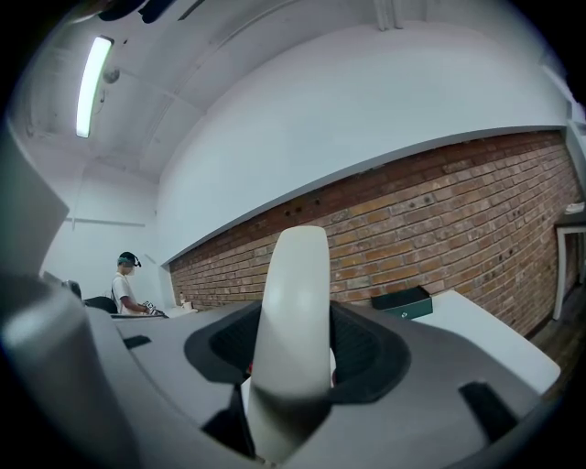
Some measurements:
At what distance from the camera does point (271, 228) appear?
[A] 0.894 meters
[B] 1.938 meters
[A] 0.894 meters
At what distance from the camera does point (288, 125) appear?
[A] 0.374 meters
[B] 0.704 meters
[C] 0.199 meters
[B] 0.704 meters
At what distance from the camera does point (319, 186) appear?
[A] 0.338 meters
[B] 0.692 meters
[B] 0.692 meters
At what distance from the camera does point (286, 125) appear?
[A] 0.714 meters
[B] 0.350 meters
[A] 0.714 meters
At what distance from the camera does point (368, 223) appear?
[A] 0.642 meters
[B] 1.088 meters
[A] 0.642 meters
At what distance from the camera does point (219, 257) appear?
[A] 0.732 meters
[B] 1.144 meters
[B] 1.144 meters
